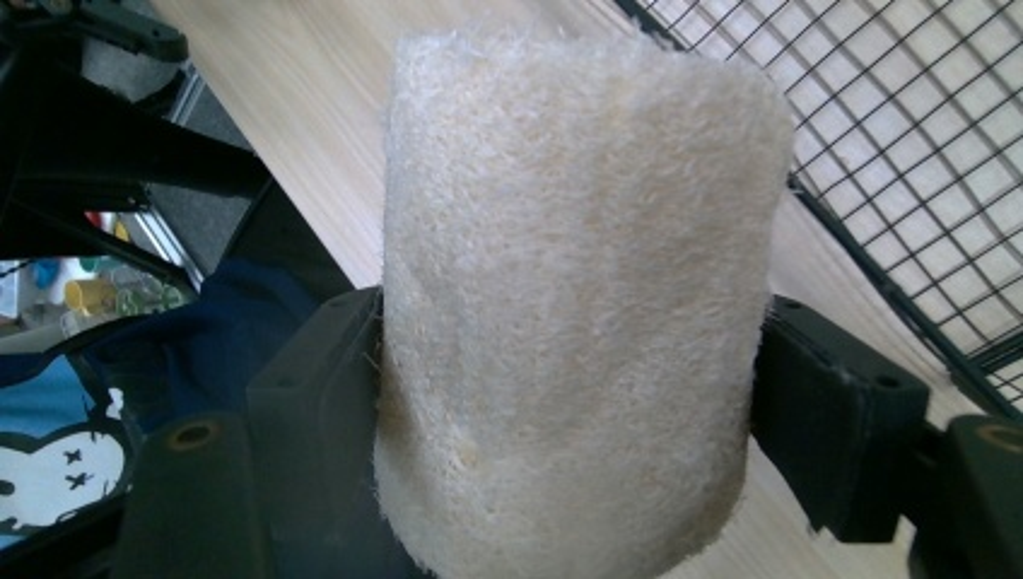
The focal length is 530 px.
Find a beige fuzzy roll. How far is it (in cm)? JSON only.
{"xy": [587, 153], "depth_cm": 6.1}
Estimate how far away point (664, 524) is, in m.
0.078
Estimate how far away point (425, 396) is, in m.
0.077
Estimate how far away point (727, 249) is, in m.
0.069
